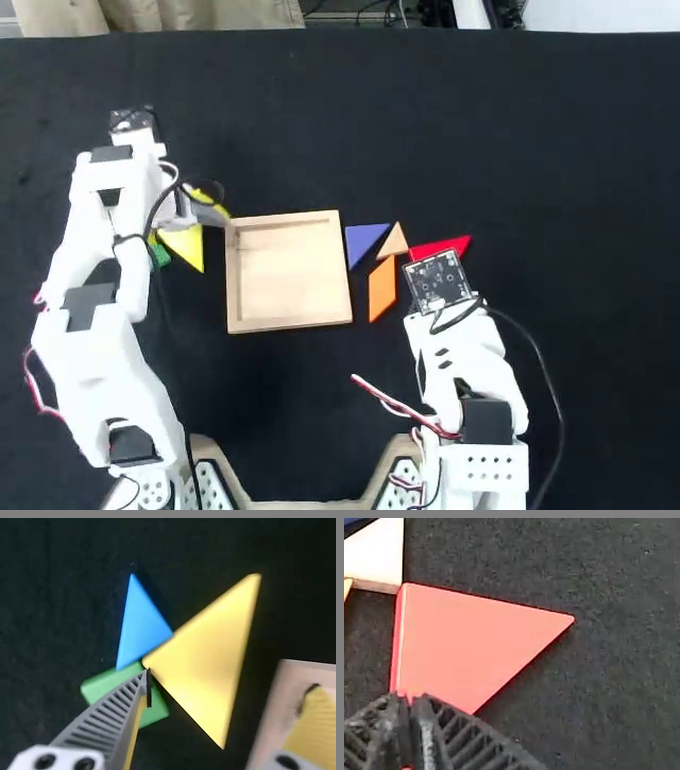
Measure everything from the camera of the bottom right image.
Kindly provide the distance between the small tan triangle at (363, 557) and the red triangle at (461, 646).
4.5 cm

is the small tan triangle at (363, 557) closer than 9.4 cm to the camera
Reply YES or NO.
NO

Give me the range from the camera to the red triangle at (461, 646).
17.8 cm

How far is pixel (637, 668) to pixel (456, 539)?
8.5 cm

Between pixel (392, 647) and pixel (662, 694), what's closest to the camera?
Pixel (392, 647)

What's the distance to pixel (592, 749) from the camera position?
19.4 cm

